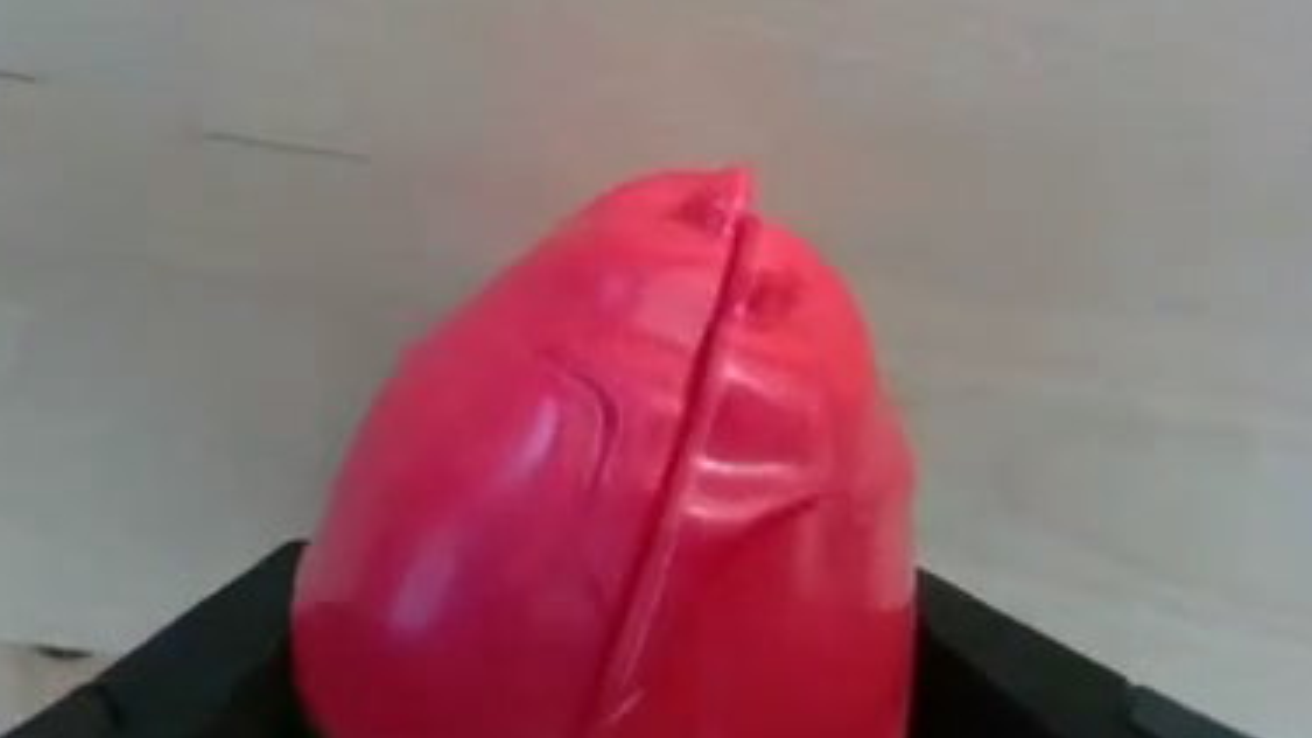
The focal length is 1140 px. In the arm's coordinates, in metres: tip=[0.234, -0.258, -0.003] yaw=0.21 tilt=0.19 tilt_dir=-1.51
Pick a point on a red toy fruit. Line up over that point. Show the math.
Red toy fruit: at (610, 634)
Going straight down, the gripper lands at: (595, 599)
Offset right in the picture: about -0.001 m
Offset up in the picture: about 0.022 m (measured in the arm's xy plane; from this camera angle, the point appears below the landing spot)
Picture right, in the arm's axes = (cos(yaw), sin(yaw)) = (cos(0.21), sin(0.21)) = (0.978, 0.208)
Picture up, in the arm's axes = (-sin(yaw), cos(yaw)) = (-0.208, 0.978)
Move = offset right * picture right + offset up * picture up = -0.001 * (0.978, 0.208) + 0.022 * (-0.208, 0.978) = (-0.006, 0.021) m
New position = tip + move = (0.234, -0.258) + (-0.006, 0.021) = (0.228, -0.237) m
Distance to move = sqrt((-0.006)^2 + 0.021^2) = 0.022 m
Already lined up (within 0.02 m)? 0.022 >= 0.02, so no
